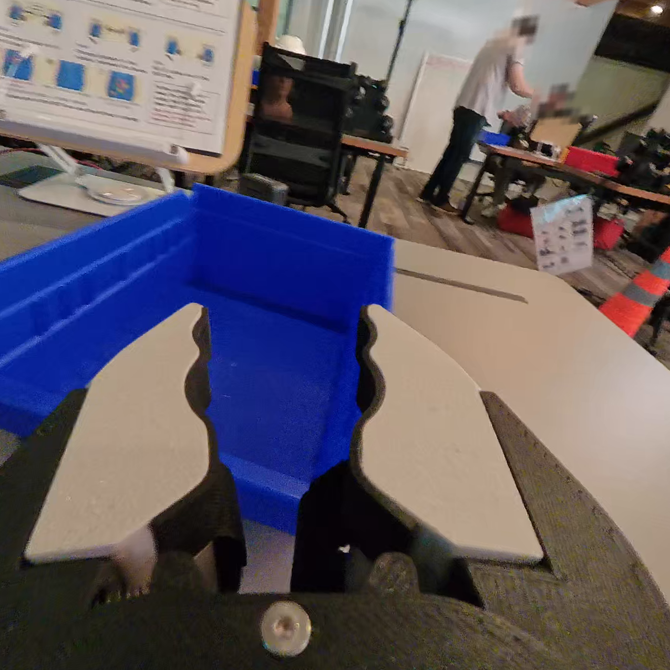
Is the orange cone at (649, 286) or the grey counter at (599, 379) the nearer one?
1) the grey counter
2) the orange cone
1) the grey counter

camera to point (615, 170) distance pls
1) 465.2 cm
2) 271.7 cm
2) 271.7 cm

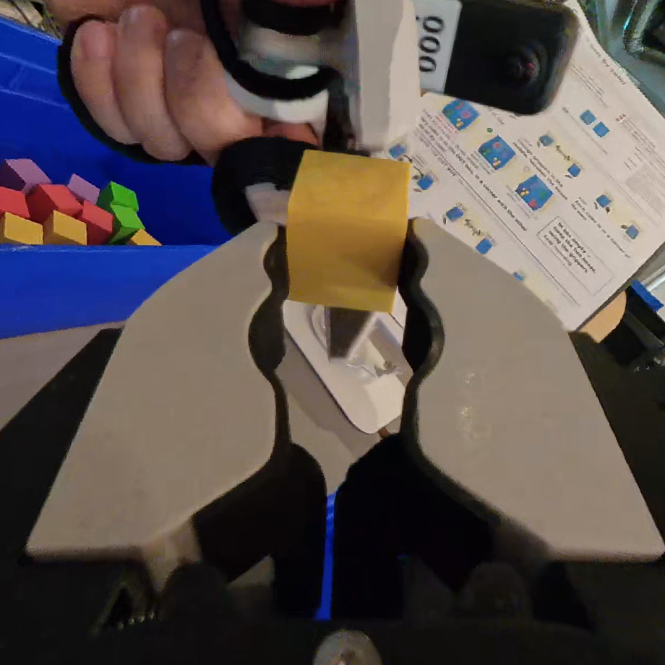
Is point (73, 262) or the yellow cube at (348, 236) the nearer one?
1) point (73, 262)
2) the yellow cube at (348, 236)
2) the yellow cube at (348, 236)

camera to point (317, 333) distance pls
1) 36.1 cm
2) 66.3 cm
2) 66.3 cm

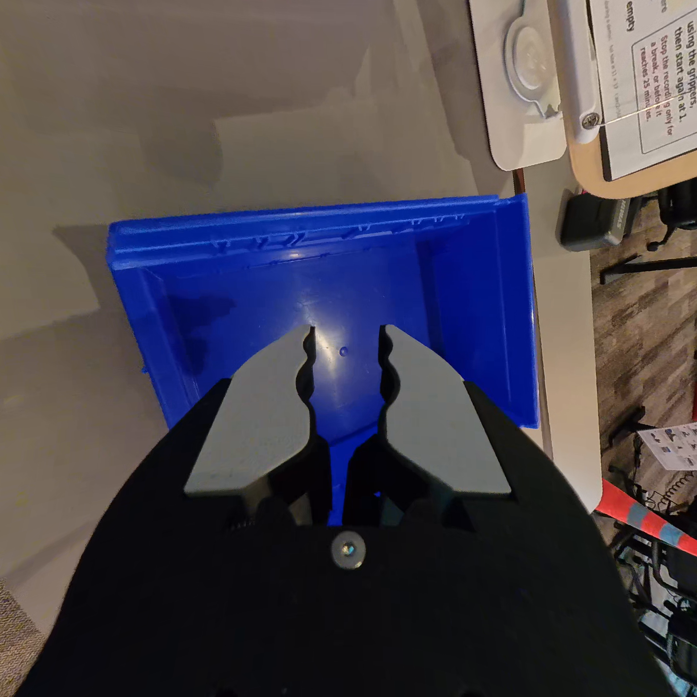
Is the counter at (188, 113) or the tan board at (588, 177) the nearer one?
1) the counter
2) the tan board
1) the counter

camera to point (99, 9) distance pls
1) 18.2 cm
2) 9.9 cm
1) 18.2 cm

